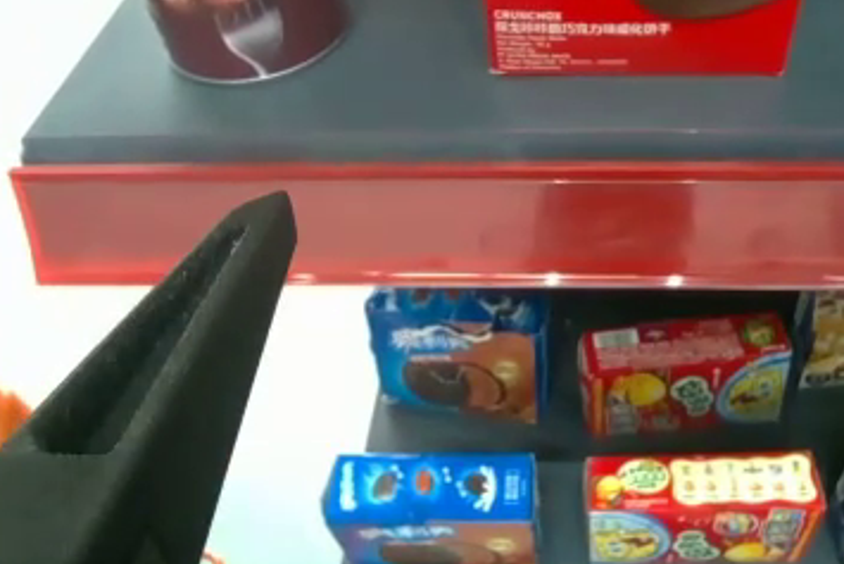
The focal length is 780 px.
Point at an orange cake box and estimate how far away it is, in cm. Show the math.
Position in the image: (681, 508)
Edge pixels: (588, 511), (824, 505)
Size in the image = √((824 − 588)² + (511 − 505)²) = 236 px
True size ≈ 14.9 cm
Distance = focal length × true size ÷ size in the image = 780 × 14.9 ÷ 236 = 49.2 cm
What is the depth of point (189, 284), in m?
0.100
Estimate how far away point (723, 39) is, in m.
0.242
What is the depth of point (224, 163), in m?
0.243
